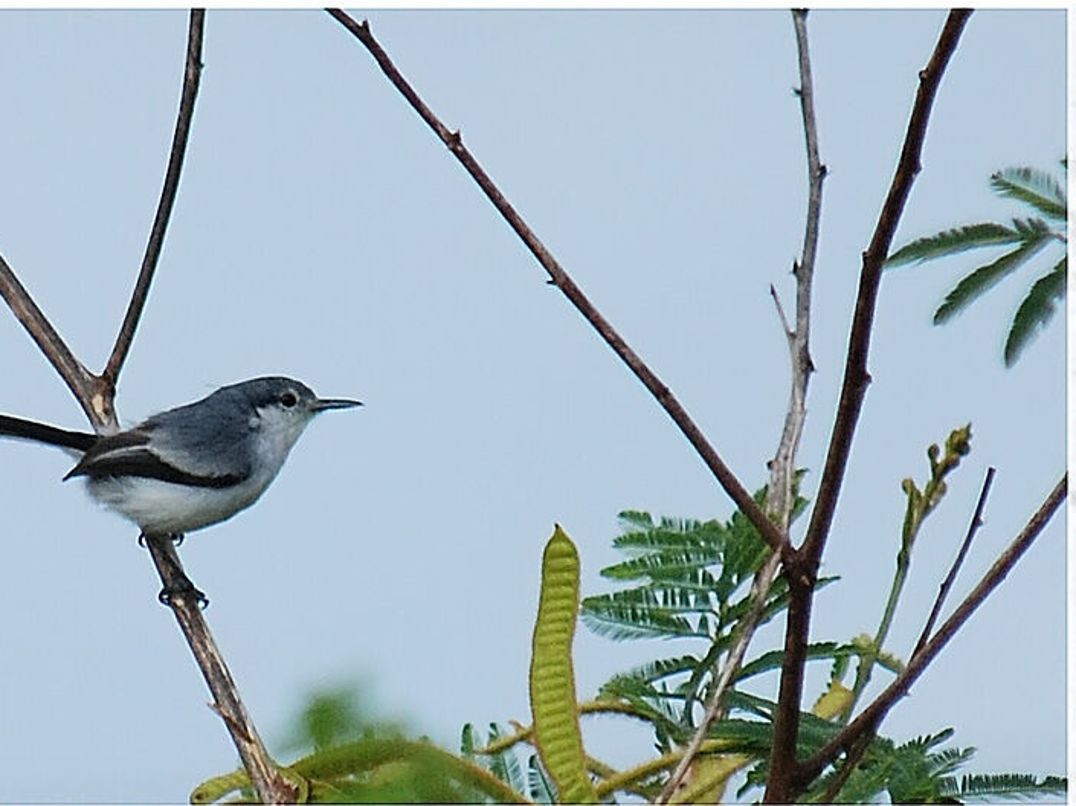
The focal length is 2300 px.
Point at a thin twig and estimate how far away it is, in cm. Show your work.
Pixel: (791, 419)
Edges: (663, 803), (803, 9)
Size in the image = √((803 − 663)² + (803 − 9)²) = 806 px
Actual size ≈ 18.8 cm
Depth = focal length × actual size / size in the image = 2300 × 18.8 / 806 = 53.6 cm
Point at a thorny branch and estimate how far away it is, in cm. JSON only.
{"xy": [103, 388], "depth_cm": 74.4}
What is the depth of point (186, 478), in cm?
98.4
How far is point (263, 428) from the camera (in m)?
1.051
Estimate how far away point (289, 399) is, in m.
1.079
